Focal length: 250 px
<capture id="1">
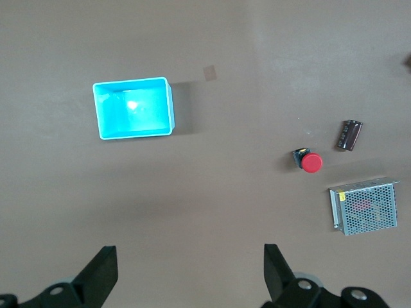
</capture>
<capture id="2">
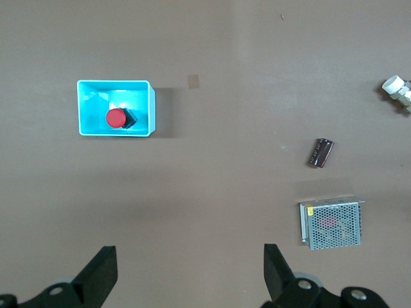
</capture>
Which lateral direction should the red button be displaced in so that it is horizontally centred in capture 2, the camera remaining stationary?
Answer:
right
